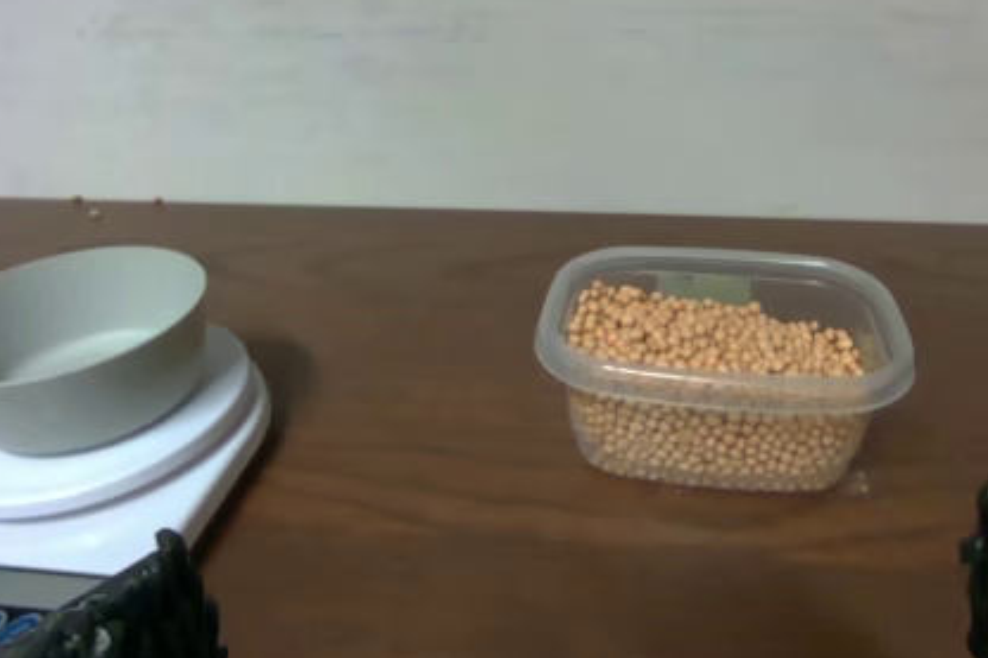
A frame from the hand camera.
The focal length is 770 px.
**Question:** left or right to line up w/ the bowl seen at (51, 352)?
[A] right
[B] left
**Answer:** [B]

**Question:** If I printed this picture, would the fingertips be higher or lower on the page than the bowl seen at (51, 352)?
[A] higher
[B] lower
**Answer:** [B]

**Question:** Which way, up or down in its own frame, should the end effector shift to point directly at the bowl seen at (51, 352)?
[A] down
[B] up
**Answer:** [A]

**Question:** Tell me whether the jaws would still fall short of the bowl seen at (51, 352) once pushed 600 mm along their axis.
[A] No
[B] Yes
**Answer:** [A]

